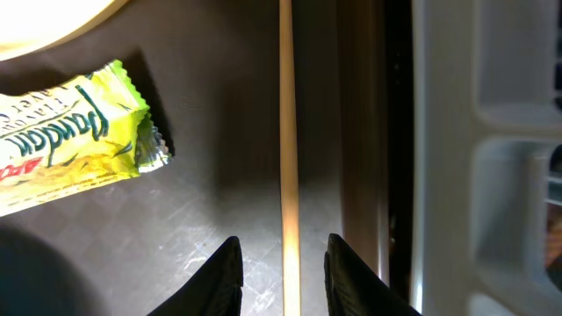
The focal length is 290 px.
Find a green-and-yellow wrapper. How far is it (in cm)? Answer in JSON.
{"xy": [81, 139], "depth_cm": 11.3}
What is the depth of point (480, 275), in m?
0.077
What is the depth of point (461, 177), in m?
0.079
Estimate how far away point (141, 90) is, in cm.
11.8
